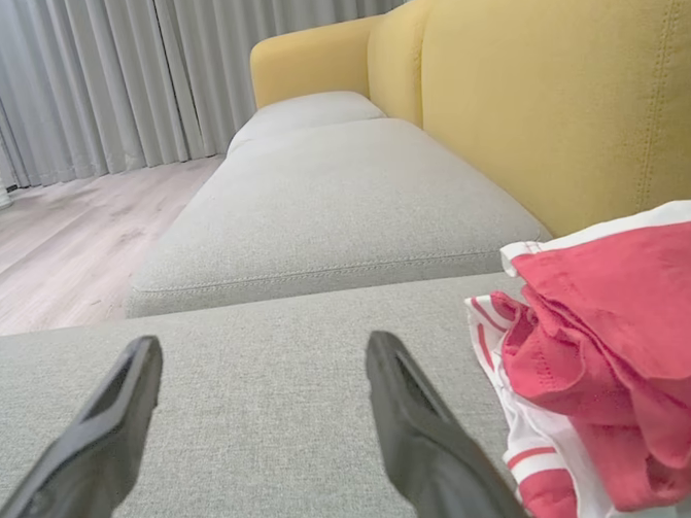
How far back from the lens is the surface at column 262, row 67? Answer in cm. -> Its depth is about 274.8 centimeters.
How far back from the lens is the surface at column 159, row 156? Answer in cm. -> Its depth is about 360.3 centimeters.
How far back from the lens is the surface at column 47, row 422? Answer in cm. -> Its depth is about 28.2 centimeters.
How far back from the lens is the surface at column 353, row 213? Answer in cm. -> Its depth is about 69.0 centimeters.
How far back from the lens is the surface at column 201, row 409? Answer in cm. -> Its depth is about 28.3 centimeters.
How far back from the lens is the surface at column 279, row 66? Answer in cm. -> Its depth is about 272.4 centimeters.
